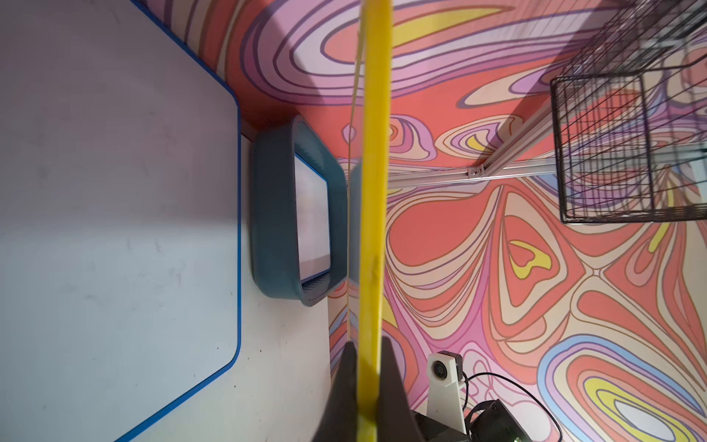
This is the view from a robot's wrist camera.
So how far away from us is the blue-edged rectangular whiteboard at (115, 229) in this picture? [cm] 16.9 centimeters
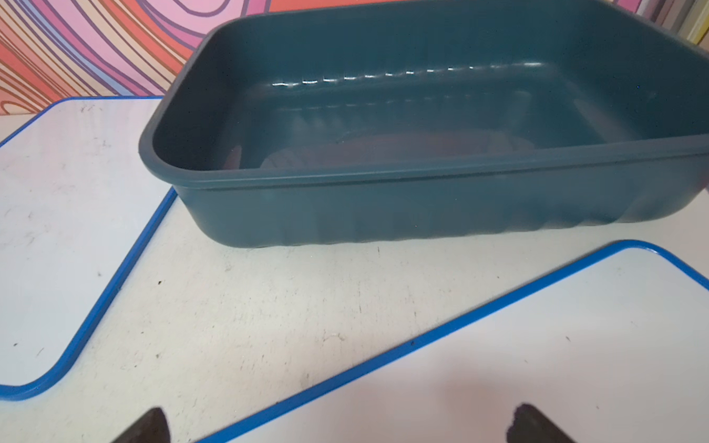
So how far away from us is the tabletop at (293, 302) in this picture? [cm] 20.7 centimeters
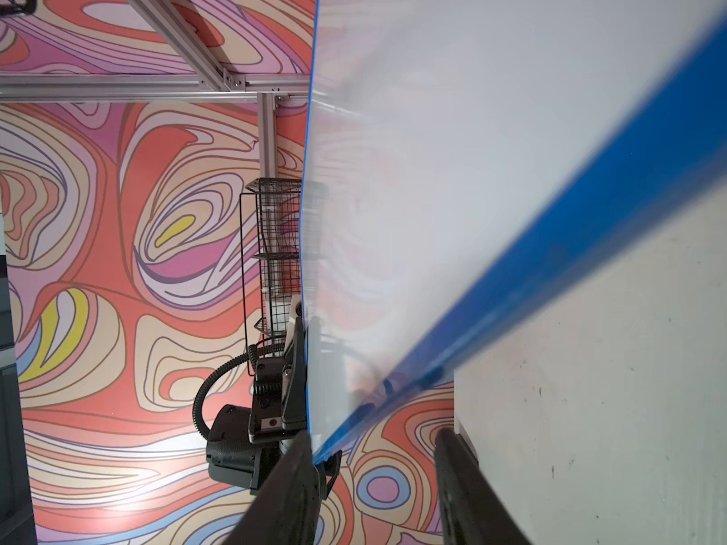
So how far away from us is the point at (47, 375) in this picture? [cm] 69.0 centimeters
